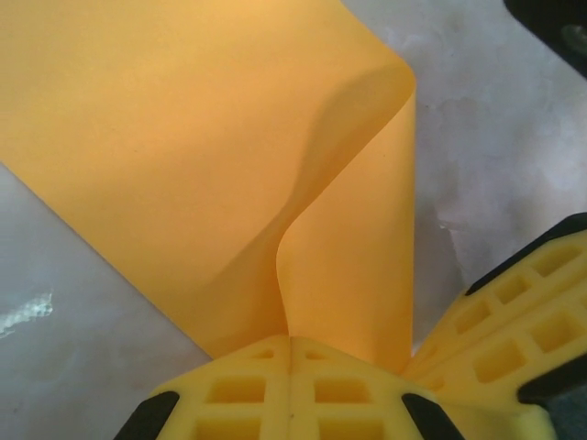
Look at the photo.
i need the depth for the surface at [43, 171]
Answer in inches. around 3.1 in
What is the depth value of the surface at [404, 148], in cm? around 11.5 cm
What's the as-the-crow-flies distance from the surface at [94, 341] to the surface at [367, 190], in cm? around 8.2 cm
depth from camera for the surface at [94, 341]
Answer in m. around 0.082 m
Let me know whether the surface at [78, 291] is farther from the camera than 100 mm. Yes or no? no
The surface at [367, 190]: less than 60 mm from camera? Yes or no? no
